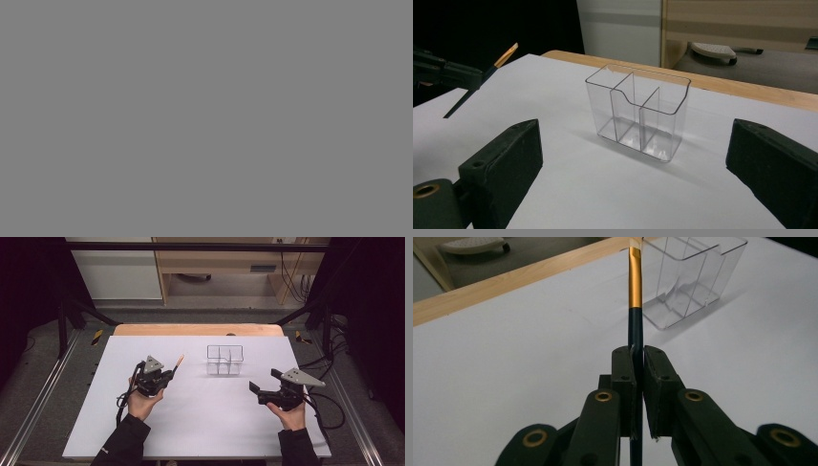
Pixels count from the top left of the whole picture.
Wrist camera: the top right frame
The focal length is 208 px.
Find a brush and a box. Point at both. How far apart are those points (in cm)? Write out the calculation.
Brush: pixel (485, 75), depth ~ 27.6 cm
Box: pixel (638, 110), depth ~ 25.4 cm
Gap in the image plane ~ 20.7 cm
Depth gap = 27.6 - 25.4 = 2.2 cm
Distance = sqrt(gap in the image plane**2 + depth gap**2) = sqrt(20.7**2 + 2.2**2) = 20.8 cm
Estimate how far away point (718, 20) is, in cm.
123.4
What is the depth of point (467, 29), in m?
1.170
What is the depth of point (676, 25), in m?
1.380
